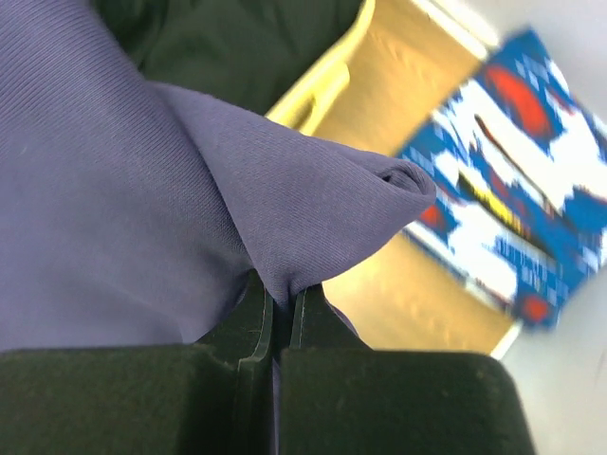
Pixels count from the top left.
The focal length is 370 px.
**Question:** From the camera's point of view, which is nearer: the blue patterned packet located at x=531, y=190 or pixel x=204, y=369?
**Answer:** Pixel x=204, y=369

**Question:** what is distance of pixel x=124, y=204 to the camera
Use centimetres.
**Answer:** Around 10.9 cm

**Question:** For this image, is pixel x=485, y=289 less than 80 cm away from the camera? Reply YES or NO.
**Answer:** YES

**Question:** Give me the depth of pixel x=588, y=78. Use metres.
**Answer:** Around 0.413 m

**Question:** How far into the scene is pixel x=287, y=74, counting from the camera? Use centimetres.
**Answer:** Around 32.5 cm

